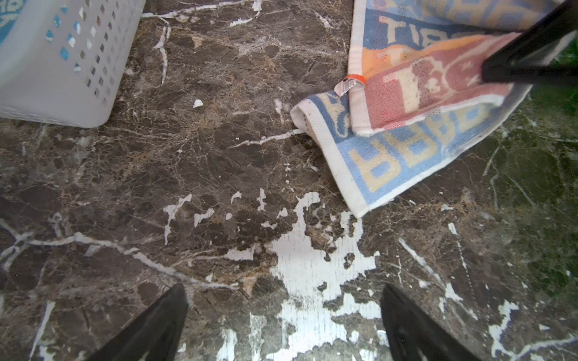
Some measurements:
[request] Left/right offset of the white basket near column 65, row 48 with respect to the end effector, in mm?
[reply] 136 mm to the left
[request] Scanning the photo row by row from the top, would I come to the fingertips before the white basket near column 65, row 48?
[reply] no
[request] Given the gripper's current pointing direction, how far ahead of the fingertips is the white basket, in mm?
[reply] roughly 91 mm
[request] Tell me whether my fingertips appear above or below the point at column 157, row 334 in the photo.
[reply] above
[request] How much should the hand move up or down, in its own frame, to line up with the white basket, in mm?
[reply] 101 mm up
